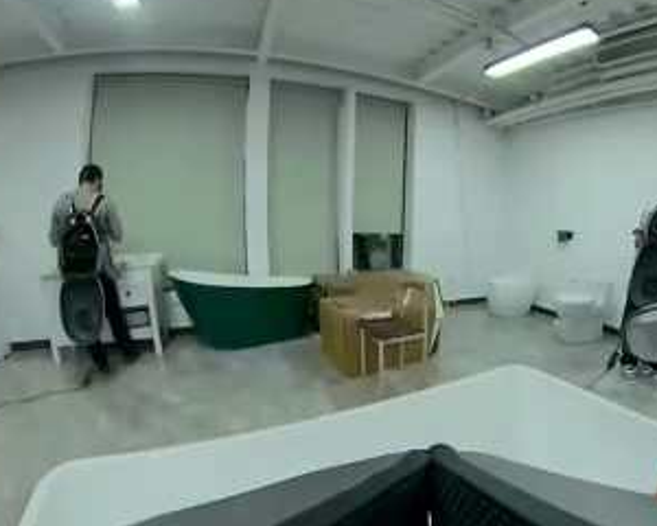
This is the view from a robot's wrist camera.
[INFO] the point at <498, 270> camera distance (m): 4.17
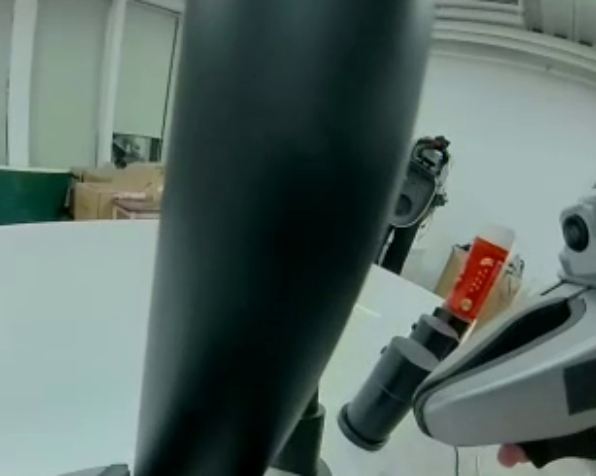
[INFO] the point at <84, 403> camera distance (m): 0.48
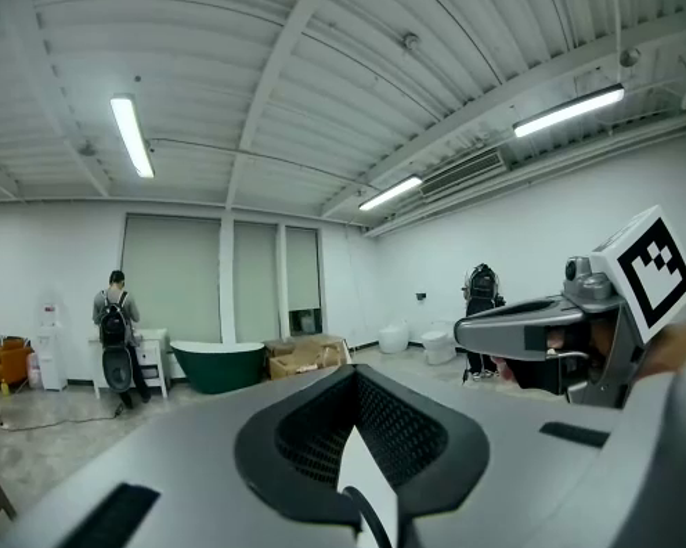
[INFO] the point at <302, 348> camera distance (m): 2.65
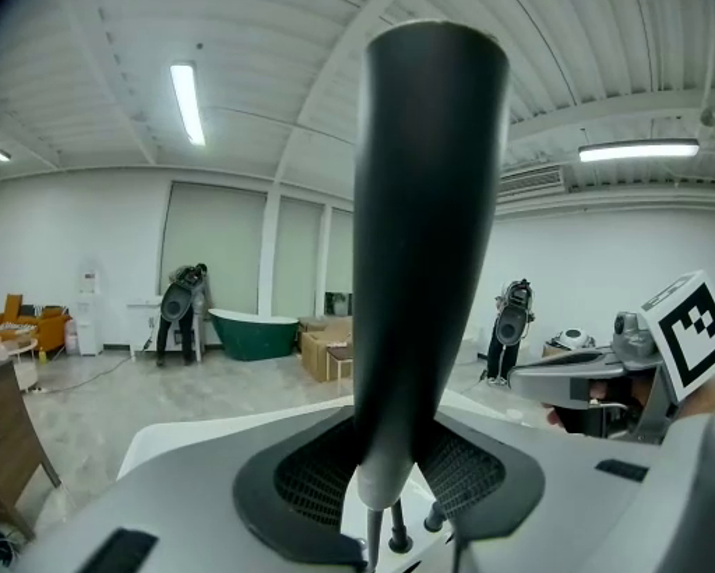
[INFO] the point at <348, 204> camera distance (m): 3.88
